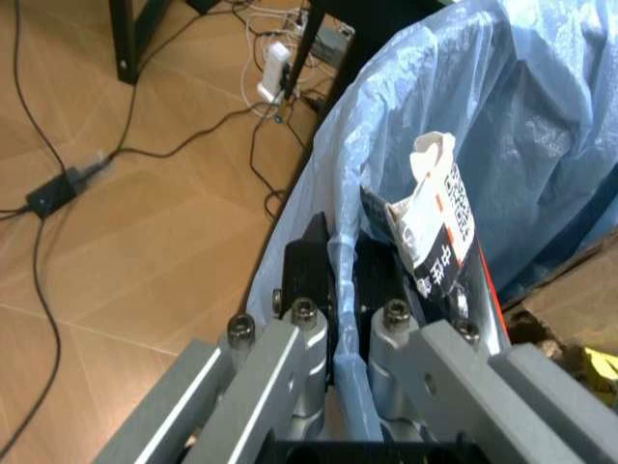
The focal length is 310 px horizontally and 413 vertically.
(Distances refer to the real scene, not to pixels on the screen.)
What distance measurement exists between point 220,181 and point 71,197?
0.409 metres

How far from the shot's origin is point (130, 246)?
856 mm

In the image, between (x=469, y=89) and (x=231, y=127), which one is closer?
(x=469, y=89)

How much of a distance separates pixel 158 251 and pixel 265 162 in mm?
442

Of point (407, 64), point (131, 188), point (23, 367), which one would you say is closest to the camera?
point (407, 64)

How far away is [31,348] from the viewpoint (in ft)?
2.267

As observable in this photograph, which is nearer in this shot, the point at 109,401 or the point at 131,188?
the point at 109,401

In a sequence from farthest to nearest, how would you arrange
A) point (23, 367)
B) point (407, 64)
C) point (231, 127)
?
point (231, 127), point (23, 367), point (407, 64)

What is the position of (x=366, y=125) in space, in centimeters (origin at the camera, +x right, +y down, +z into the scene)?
(2.0, -2.8, 10.6)

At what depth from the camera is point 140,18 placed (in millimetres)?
1178

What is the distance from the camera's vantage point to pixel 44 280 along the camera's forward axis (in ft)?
2.467

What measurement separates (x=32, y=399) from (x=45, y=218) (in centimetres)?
34.5

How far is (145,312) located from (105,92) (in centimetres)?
62.3

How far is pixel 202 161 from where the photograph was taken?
105.7 centimetres

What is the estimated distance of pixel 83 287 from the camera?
2.538 feet

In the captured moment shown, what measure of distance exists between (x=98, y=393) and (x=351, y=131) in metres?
0.816

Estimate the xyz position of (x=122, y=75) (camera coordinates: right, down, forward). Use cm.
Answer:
(-64.2, -40.9, 107.5)

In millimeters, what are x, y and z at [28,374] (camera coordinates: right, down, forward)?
(-603, 225, 672)

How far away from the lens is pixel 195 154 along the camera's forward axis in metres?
1.061

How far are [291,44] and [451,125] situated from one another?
5.001ft

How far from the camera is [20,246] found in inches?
30.18

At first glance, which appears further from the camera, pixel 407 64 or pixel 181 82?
pixel 181 82

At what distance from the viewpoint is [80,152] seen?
0.922 m
